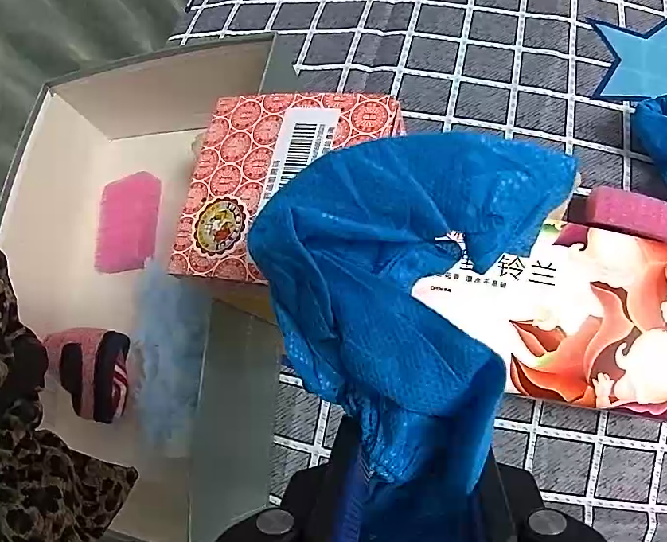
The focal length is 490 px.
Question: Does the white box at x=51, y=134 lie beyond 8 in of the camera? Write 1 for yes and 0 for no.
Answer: 1

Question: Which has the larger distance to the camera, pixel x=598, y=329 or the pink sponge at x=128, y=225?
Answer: pink sponge at x=128, y=225

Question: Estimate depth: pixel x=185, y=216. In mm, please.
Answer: 183

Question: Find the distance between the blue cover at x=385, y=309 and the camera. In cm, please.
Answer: 9.6

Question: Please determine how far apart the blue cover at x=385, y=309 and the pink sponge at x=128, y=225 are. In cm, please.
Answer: 30.6

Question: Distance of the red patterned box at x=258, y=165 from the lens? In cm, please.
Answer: 17.9

